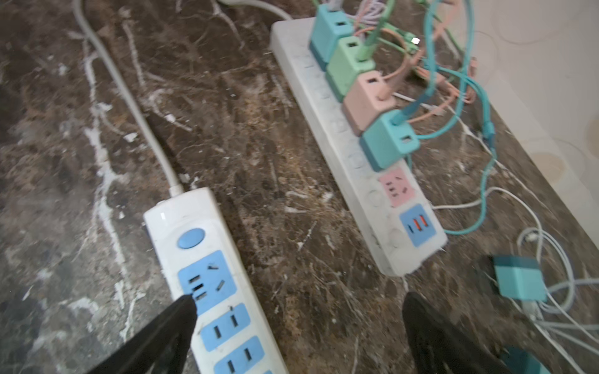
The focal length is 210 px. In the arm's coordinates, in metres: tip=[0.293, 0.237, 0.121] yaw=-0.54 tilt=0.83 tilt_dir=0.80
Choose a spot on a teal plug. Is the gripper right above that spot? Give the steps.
Teal plug: pixel (390, 141)
Where the gripper would land: (267, 283)
Offset right in the picture ≈ 0.096 m
Offset up in the picture ≈ 0.114 m
Picture right, in the arm's axes = (cos(yaw), sin(yaw)) = (cos(-0.54), sin(-0.54)) = (0.858, -0.514)
Picture up, in the arm's axes = (-sin(yaw), cos(yaw)) = (0.514, 0.858)
Move = offset right × picture right + offset up × picture up = 0.096 × (0.858, -0.514) + 0.114 × (0.514, 0.858) = (0.141, 0.048) m
Target = tip + move = (0.293, 0.237) + (0.141, 0.048) = (0.434, 0.285) m
Distance to move = √(0.141² + 0.048²) = 0.149 m
Lined up (within 0.02 m)? 0.149 ≥ 0.02, so no
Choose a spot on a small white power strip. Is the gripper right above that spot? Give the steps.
Small white power strip: pixel (234, 344)
Where the gripper would land: (267, 283)
Offset right in the picture ≈ -0.026 m
Offset up in the picture ≈ -0.037 m
Picture right, in the arm's axes = (cos(yaw), sin(yaw)) = (cos(-0.54), sin(-0.54)) = (0.858, -0.514)
Picture up, in the arm's axes = (-sin(yaw), cos(yaw)) = (0.514, 0.858)
Move = offset right × picture right + offset up × picture up = -0.026 × (0.858, -0.514) + (-0.037) × (0.514, 0.858) = (-0.041, -0.018) m
Target = tip + move = (0.293, 0.237) + (-0.041, -0.018) = (0.252, 0.219) m
Distance to move = √((-0.041)² + (-0.018)²) = 0.045 m
Lined up (within 0.02 m)? 0.045 ≥ 0.02, so no
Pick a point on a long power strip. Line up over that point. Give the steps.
Long power strip: pixel (387, 203)
Where the gripper would land: (267, 283)
Offset right in the picture ≈ 0.118 m
Offset up in the picture ≈ 0.070 m
Picture right, in the arm's axes = (cos(yaw), sin(yaw)) = (cos(-0.54), sin(-0.54)) = (0.858, -0.514)
Picture up, in the arm's axes = (-sin(yaw), cos(yaw)) = (0.514, 0.858)
Move = offset right × picture right + offset up × picture up = 0.118 × (0.858, -0.514) + 0.070 × (0.514, 0.858) = (0.137, -0.001) m
Target = tip + move = (0.293, 0.237) + (0.137, -0.001) = (0.430, 0.236) m
Distance to move = √(0.137² + (-0.001)²) = 0.137 m
Already lined up (within 0.02 m)? 0.137 ≥ 0.02, so no
